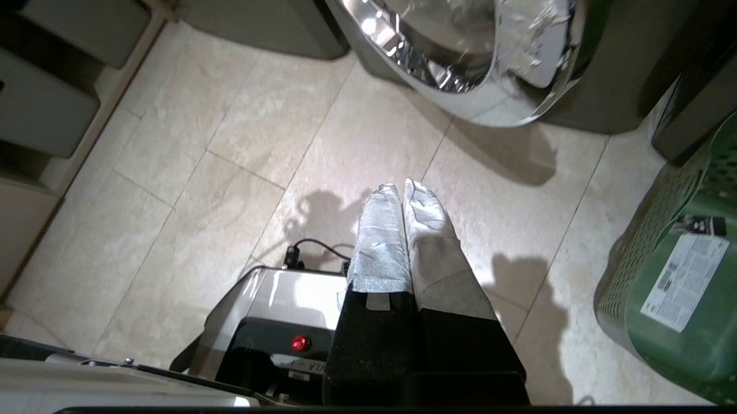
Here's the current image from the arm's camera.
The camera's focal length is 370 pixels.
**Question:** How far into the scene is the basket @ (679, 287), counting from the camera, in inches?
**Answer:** Approximately 27.4 inches.

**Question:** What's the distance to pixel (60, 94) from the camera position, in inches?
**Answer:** Approximately 48.0 inches.

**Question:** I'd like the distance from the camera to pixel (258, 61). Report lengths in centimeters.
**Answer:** It's about 120.5 centimeters away.

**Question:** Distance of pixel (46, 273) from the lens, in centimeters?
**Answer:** Pixel (46, 273) sits about 130.2 centimeters away.

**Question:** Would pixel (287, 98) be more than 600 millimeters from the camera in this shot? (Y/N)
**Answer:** Y.

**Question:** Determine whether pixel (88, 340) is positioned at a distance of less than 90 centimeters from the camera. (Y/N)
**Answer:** N.

